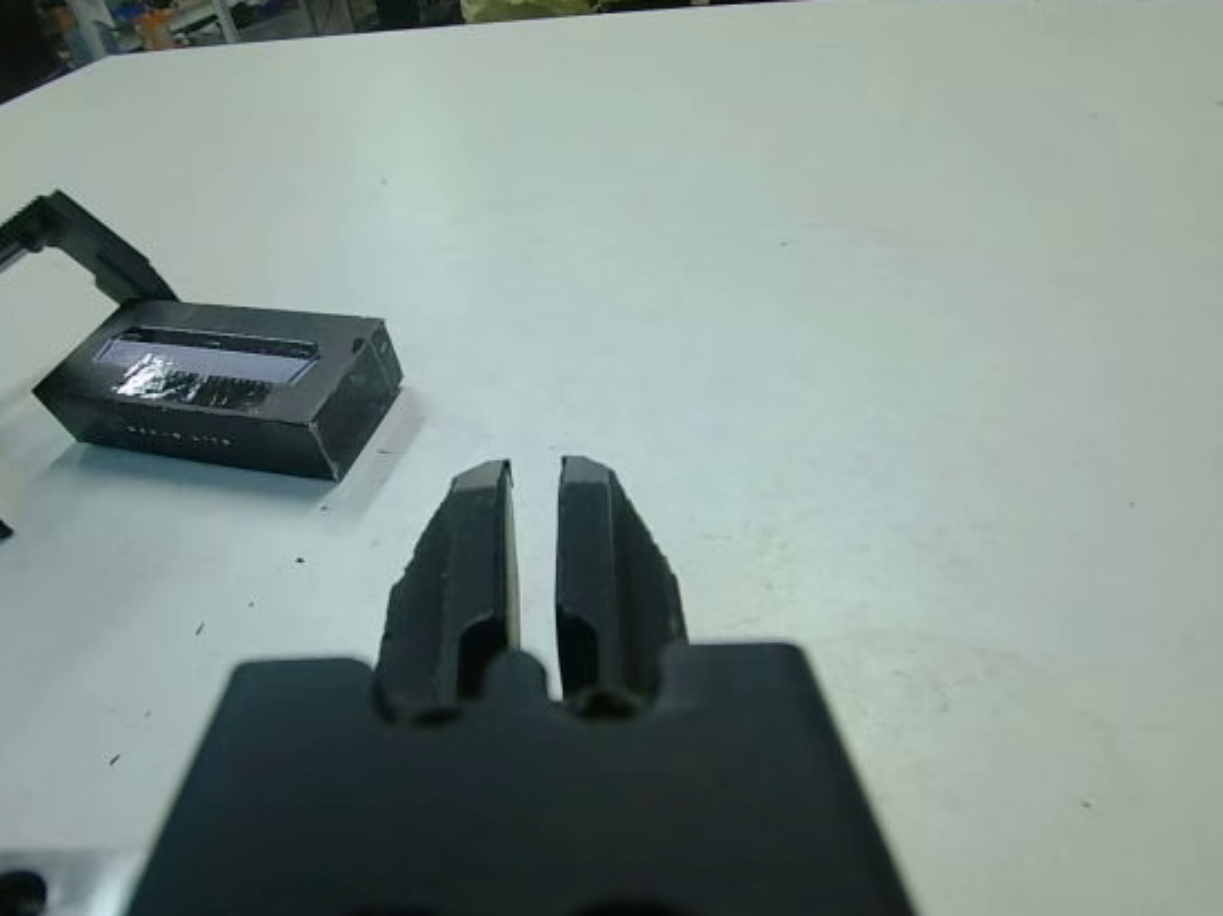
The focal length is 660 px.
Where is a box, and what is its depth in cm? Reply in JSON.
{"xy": [236, 387], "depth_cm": 21.2}
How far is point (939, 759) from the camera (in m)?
0.128
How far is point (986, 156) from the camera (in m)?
0.294
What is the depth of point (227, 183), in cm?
42.0
